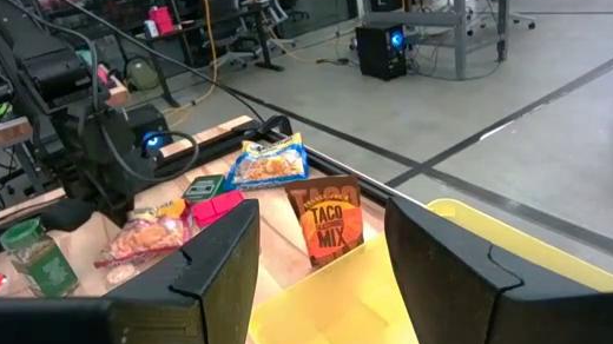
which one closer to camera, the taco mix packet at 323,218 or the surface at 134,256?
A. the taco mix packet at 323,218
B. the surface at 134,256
A
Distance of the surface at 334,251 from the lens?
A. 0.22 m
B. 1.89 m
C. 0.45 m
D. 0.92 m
C
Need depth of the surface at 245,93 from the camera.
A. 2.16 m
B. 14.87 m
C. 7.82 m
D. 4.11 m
D
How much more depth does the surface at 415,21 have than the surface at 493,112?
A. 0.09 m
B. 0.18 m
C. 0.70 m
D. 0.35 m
C
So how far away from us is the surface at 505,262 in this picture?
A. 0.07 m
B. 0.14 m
A
